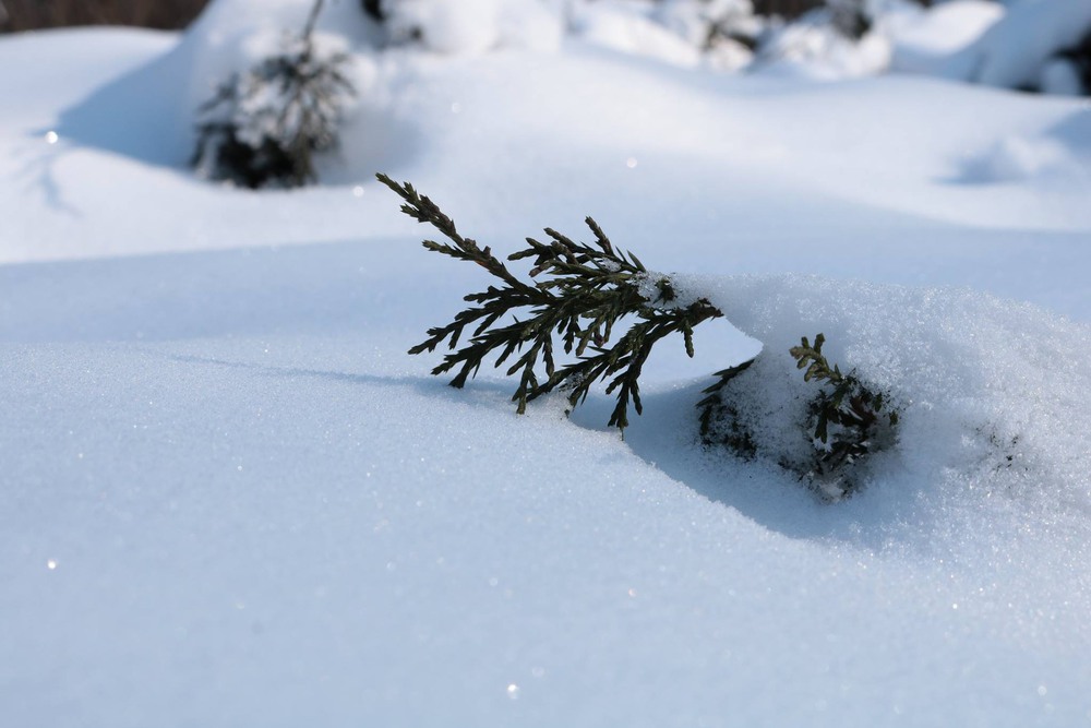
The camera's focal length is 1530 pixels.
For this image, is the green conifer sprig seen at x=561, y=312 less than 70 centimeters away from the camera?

Yes.

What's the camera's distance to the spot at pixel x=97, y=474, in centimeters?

Approx. 47.3 centimeters.

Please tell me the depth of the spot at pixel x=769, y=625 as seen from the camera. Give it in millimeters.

Approx. 444 millimeters.

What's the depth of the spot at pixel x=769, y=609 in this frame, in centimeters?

Approx. 45.1 centimeters.

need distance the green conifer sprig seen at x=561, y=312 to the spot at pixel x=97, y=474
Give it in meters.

Approx. 0.175 meters.

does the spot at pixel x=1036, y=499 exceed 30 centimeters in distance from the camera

Yes.

